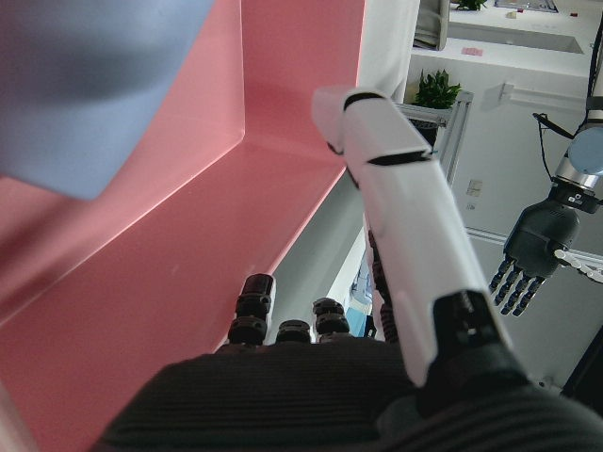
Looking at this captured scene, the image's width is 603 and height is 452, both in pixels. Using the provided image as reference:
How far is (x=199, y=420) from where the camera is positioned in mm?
77

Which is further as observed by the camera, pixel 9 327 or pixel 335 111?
pixel 9 327

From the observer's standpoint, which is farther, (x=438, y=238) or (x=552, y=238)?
(x=552, y=238)

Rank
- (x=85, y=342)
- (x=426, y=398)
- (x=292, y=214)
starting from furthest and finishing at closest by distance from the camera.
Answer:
(x=292, y=214), (x=85, y=342), (x=426, y=398)

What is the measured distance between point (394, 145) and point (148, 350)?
14.1cm

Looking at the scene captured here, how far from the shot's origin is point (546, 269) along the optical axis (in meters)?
0.616

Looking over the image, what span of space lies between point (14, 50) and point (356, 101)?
4.16 inches

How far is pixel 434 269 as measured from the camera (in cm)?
7.9

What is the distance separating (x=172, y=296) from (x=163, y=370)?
0.124 meters

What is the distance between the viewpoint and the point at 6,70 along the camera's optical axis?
0.132 metres

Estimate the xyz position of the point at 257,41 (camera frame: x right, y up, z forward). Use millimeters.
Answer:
(-32, 133, 310)

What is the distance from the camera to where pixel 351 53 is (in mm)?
290

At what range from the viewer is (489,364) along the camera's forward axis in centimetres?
6.9

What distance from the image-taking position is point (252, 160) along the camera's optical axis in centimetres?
32.7

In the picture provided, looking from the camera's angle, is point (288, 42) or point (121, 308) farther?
point (288, 42)

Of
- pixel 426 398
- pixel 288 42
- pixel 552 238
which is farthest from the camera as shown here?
pixel 552 238

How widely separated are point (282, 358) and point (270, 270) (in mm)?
136

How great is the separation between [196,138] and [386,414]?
0.822 feet

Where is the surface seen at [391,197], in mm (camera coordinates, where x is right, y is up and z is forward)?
(18, 7, 90)

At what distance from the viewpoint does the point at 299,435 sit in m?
0.074

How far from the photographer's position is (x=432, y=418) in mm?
66

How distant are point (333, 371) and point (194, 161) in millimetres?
234

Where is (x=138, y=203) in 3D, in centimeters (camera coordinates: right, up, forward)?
(-9.6, 1.5, 25.5)
